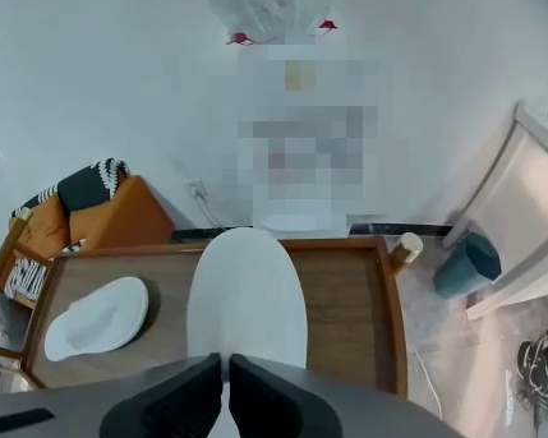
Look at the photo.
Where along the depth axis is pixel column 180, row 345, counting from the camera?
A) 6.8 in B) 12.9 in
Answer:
A
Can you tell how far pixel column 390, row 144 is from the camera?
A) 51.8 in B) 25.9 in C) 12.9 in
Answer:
B
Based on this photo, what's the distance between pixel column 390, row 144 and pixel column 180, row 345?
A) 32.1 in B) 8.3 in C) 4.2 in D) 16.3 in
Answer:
A
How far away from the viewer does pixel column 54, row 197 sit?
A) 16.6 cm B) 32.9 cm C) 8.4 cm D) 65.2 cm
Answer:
D
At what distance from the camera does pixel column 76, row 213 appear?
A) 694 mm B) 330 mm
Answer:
A
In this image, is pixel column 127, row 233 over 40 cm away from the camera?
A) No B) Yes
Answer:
B
